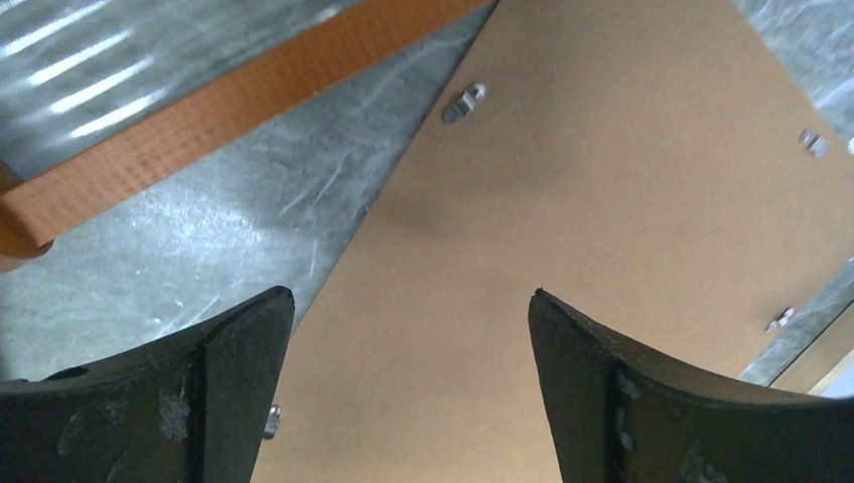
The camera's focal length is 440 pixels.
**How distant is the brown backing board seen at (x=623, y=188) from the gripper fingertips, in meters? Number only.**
0.146

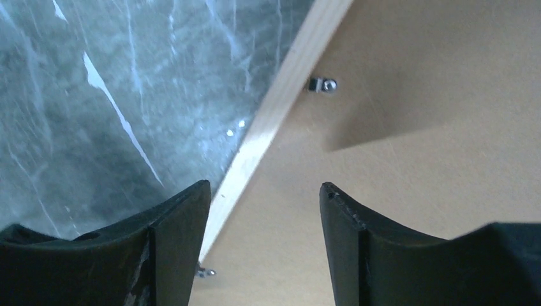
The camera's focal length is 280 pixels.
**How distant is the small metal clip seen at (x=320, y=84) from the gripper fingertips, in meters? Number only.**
0.063

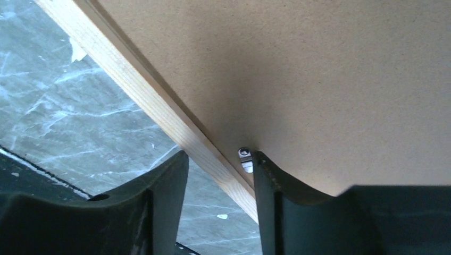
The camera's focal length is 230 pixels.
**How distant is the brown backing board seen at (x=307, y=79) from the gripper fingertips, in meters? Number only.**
0.070

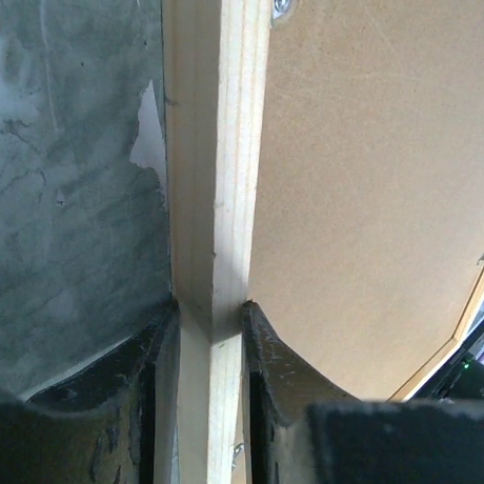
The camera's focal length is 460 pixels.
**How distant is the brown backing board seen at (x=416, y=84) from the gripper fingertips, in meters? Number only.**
0.125

